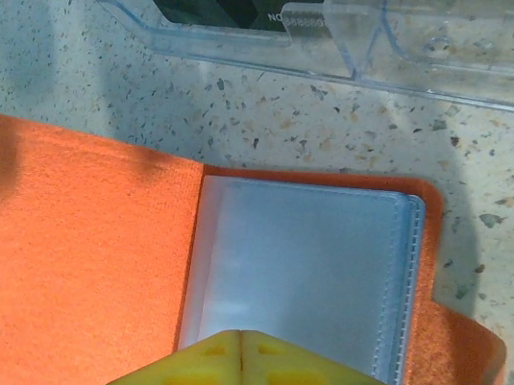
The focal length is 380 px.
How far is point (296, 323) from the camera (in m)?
0.102
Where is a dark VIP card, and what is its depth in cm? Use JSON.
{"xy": [236, 3], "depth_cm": 12.2}
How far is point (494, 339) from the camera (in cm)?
8.5
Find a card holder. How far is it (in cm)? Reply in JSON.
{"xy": [310, 265], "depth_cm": 10.1}
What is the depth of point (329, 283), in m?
0.099
